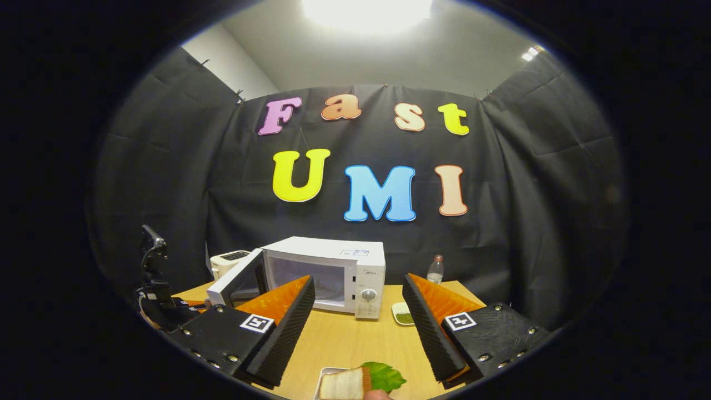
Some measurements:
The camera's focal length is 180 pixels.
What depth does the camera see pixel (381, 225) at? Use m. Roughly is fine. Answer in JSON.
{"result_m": 0.83}
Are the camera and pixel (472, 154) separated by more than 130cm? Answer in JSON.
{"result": false}
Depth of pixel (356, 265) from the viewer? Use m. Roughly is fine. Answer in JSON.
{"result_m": 0.46}
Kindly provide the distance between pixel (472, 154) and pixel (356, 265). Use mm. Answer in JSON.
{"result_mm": 909}
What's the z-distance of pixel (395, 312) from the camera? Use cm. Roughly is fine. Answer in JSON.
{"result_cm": 48}
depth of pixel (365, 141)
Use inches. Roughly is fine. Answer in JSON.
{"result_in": 35}
